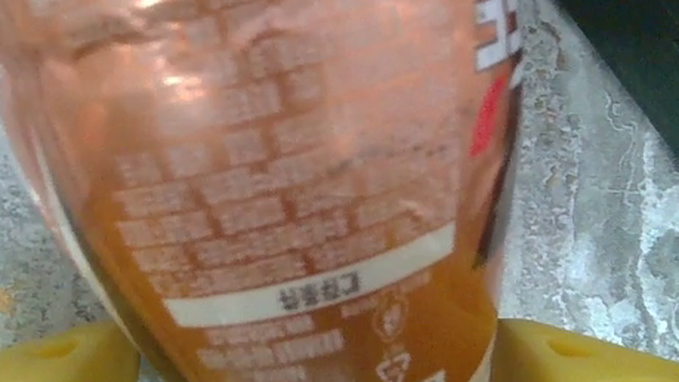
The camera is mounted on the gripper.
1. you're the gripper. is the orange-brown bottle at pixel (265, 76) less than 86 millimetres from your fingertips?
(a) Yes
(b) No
a
